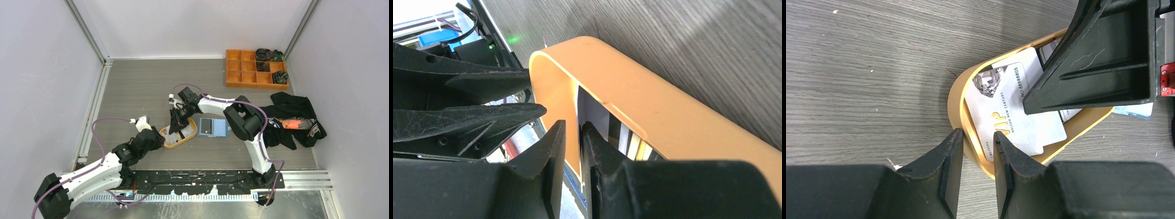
Could you work out how far sideways the hand has to go to line up with the tray located at <631, 98>? A rough figure will do. Answer: 3 centimetres to the right
What's the approach-axis offset to the cards located at <592, 112> from the fingertips? A rough figure will do. Answer: 1 centimetre
You're trying to reach the cards located at <592, 112>. Move left or right? Answer: right
Please report the distance between the lens and the tray located at <631, 98>. A rough figure will do. Answer: 11 centimetres
